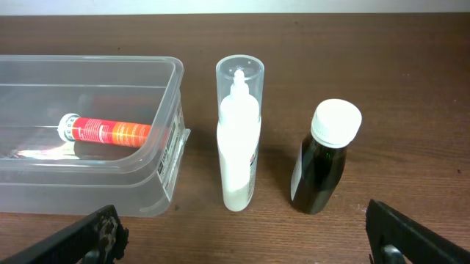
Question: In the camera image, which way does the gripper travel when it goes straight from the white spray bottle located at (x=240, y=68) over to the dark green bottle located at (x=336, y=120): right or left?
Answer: right

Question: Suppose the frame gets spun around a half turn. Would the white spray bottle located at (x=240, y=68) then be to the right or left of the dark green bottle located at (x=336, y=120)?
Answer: right

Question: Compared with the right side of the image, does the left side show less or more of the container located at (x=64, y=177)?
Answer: more

